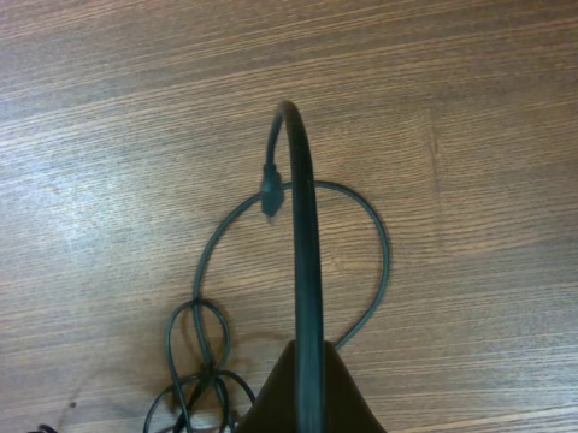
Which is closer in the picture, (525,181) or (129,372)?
(525,181)

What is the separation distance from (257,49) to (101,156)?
5.23 inches

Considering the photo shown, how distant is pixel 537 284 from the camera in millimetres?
254

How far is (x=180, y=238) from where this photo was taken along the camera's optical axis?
0.926 feet

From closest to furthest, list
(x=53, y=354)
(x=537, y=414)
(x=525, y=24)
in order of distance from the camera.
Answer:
(x=525, y=24) → (x=537, y=414) → (x=53, y=354)

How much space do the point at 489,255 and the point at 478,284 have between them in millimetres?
21

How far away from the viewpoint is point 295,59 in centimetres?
26.0

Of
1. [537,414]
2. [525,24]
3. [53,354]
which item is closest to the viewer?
[525,24]

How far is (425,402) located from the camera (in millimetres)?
271

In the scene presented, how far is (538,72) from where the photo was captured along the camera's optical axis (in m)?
0.241

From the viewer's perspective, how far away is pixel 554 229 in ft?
0.817

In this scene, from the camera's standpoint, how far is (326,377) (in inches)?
2.77

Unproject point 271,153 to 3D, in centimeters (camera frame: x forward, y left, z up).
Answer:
(26.6, 1.1, 4.3)

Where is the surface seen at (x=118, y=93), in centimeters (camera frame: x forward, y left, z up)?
(27.8, 11.8, 8.6)

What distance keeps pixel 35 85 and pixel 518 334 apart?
14.99 inches

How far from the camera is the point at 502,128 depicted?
9.74 inches

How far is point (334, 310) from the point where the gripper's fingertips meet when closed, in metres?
0.183

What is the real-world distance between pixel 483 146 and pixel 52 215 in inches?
12.08

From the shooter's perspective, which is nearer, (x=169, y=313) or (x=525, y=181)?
(x=525, y=181)

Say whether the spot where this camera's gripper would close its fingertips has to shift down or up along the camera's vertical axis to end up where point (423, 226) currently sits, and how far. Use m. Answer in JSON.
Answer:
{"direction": "up", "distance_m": 0.028}

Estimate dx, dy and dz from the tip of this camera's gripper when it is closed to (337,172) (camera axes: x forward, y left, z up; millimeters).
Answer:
(169, -28, 64)

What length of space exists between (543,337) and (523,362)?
0.074 feet

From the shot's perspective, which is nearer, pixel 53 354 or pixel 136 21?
pixel 136 21

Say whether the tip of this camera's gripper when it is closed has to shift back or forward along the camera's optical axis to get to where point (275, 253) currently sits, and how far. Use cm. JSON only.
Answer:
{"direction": "forward", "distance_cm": 18.0}

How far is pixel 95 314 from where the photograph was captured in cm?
29.6

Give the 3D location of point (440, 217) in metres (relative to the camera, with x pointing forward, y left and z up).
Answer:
(0.258, -0.102, 0.000)

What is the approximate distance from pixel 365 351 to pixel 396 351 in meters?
0.022
